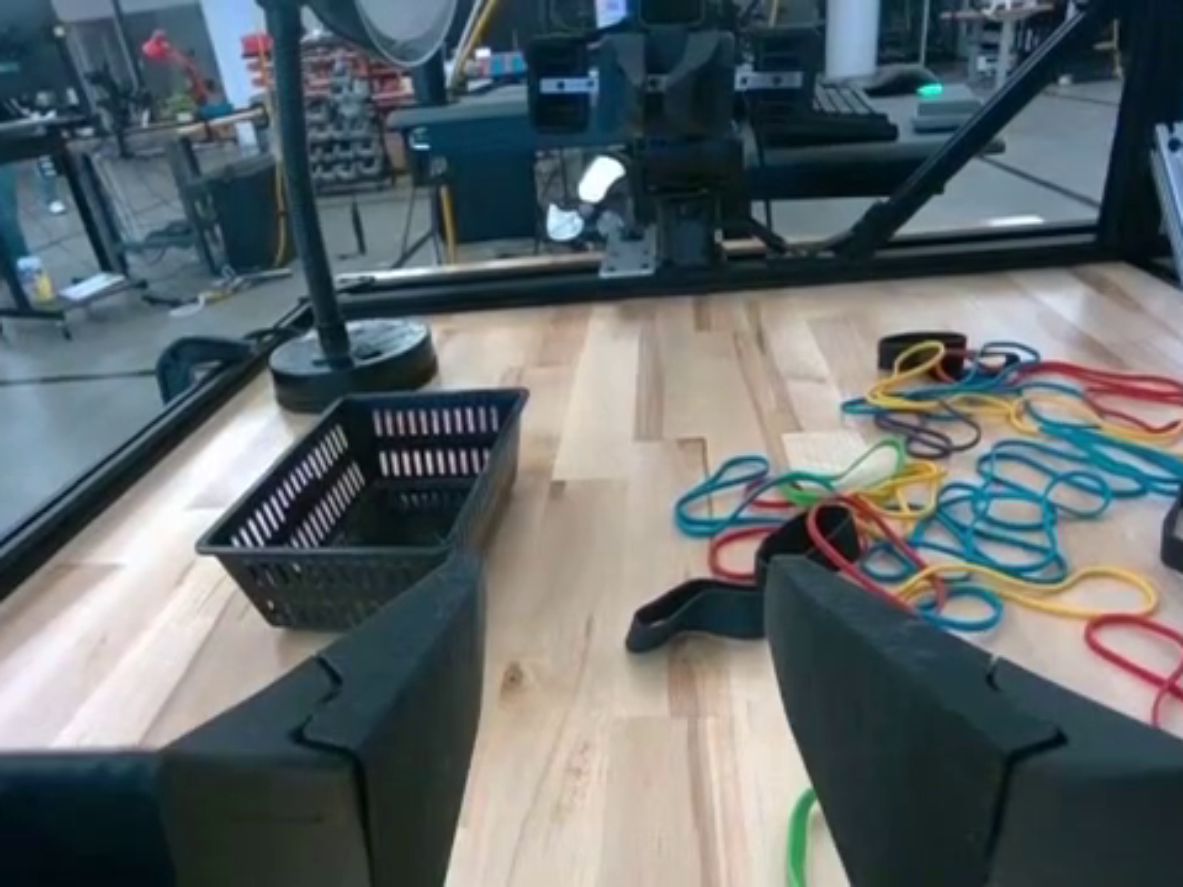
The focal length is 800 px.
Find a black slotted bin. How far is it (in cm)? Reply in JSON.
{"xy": [383, 494], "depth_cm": 48.8}
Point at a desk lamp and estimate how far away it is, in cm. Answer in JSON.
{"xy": [365, 356], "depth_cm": 60.4}
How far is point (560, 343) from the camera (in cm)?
64.5
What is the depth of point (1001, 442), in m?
0.46
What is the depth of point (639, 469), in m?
0.48
